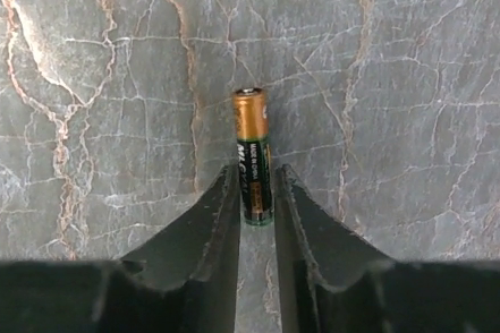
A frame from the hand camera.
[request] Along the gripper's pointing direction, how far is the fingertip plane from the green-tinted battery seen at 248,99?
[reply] 0.4 inches in the pointing direction.
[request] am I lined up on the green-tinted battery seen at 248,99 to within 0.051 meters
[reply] Yes
